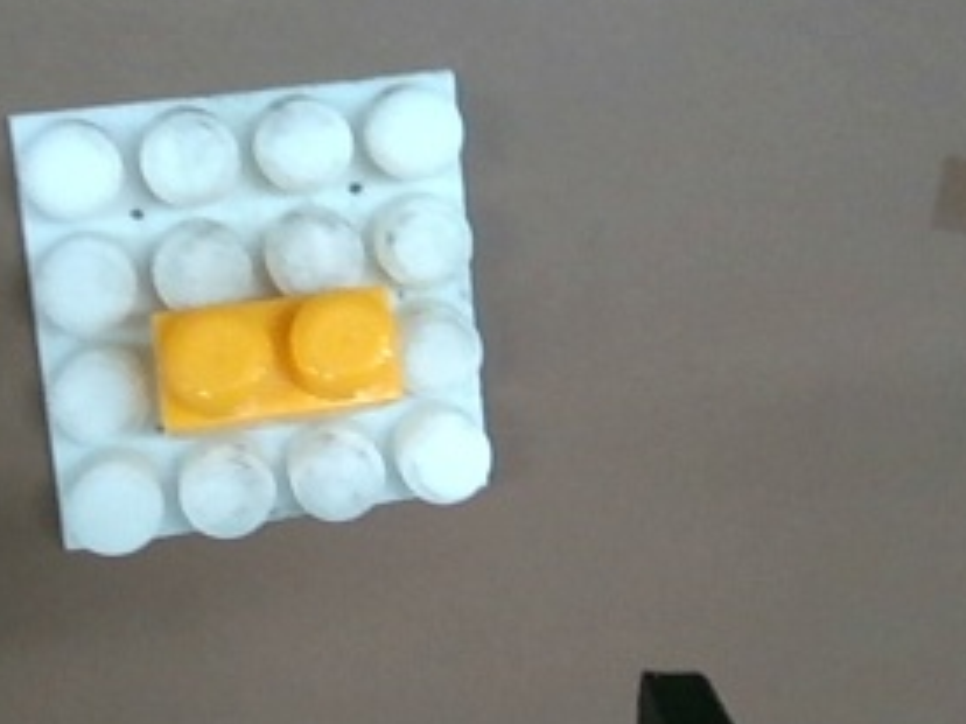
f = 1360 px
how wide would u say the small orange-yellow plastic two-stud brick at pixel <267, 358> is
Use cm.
2.9 cm
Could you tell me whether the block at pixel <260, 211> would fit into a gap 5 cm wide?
no
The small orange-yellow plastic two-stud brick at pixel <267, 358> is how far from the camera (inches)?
13.3 in
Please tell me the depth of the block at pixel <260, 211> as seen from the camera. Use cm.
38.8 cm
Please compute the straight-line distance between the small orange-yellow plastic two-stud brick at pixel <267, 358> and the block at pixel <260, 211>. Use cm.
6.2 cm
